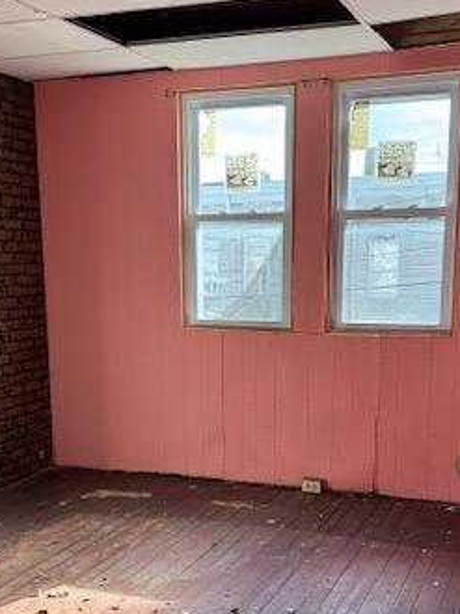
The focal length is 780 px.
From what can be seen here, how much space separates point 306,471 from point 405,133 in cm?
216

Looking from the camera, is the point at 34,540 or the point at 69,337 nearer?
the point at 34,540

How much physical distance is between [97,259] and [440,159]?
2.34 m

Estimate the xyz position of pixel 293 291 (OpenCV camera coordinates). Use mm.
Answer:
(400, -91, 4966)

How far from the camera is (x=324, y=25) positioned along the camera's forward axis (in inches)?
165

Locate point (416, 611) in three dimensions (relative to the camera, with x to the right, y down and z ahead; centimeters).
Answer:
(80, 131, 321)

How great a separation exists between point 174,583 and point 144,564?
0.29 meters

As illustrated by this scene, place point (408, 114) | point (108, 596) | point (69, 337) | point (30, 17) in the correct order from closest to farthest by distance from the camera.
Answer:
1. point (108, 596)
2. point (30, 17)
3. point (408, 114)
4. point (69, 337)

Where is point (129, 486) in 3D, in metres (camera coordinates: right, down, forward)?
(-0.68, 1.21, 5.13)

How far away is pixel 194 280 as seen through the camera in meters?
5.23

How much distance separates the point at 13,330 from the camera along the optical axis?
528 centimetres

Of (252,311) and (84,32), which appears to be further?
(252,311)

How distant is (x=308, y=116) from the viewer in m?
4.86

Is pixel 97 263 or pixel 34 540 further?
pixel 97 263

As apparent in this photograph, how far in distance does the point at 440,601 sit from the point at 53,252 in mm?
3568

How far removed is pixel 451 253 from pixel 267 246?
114cm

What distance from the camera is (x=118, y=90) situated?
5.33 metres

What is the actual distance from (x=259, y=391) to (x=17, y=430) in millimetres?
1682

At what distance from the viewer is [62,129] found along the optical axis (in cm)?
548

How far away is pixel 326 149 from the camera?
482cm

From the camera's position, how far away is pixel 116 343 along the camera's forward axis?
5457 mm

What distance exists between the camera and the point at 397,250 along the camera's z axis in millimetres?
4744

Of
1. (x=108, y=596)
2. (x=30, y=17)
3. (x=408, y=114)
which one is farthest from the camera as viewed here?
(x=408, y=114)
